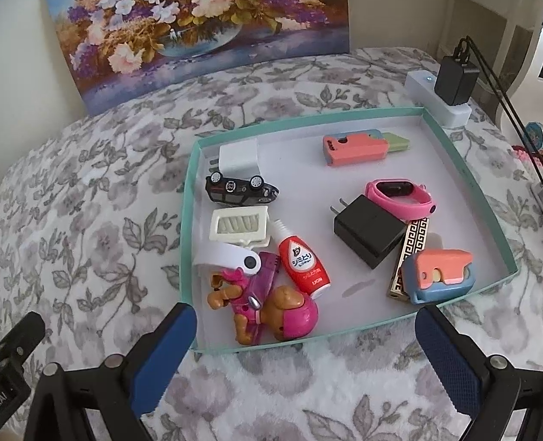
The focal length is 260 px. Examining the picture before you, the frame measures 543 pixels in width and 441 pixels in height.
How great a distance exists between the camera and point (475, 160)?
10.08 inches

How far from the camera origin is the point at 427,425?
13.4cm

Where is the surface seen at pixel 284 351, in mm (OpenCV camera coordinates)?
(9, 105, 193)

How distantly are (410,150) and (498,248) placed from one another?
0.154 metres

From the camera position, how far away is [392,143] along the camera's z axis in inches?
10.42

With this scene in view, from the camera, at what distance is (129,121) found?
1.360ft

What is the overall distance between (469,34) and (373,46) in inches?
10.46

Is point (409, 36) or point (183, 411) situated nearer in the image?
point (183, 411)

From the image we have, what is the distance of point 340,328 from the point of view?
19.3 centimetres

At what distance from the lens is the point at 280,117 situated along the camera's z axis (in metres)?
0.337

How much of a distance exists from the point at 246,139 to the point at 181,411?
292 millimetres

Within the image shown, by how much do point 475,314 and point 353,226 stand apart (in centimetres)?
14.3

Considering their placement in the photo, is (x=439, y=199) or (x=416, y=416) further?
(x=439, y=199)

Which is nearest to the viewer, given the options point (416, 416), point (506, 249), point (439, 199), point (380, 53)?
point (416, 416)

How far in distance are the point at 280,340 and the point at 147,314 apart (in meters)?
0.138

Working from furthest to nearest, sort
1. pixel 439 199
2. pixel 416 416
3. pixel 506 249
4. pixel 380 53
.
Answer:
pixel 380 53 > pixel 439 199 > pixel 506 249 > pixel 416 416

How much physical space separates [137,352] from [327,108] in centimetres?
35.0

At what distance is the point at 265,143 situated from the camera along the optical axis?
0.308m

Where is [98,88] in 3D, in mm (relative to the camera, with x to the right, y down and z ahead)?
(-391, -288, 436)

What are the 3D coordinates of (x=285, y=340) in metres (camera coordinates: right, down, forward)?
(0.009, 0.088, 0.181)

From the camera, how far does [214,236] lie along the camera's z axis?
22.1 centimetres

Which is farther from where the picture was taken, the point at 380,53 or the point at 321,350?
the point at 380,53
